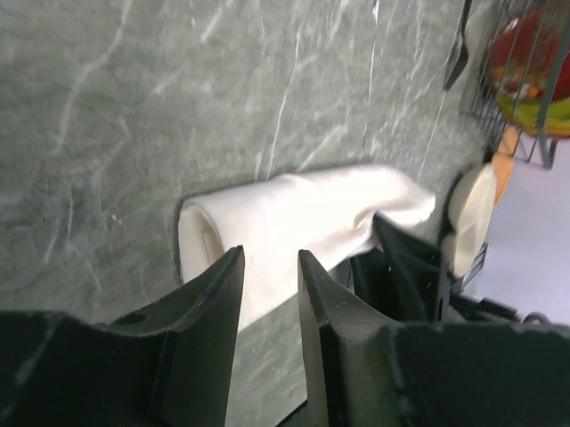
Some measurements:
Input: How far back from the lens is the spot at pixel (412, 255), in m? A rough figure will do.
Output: About 0.34m.
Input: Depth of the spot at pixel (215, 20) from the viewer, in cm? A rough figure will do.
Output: About 21cm.
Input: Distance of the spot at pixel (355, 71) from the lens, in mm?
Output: About 323mm.
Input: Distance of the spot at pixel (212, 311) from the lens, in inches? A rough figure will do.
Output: About 3in.
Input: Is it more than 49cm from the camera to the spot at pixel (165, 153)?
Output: No.
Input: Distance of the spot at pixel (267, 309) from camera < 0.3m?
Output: Yes.
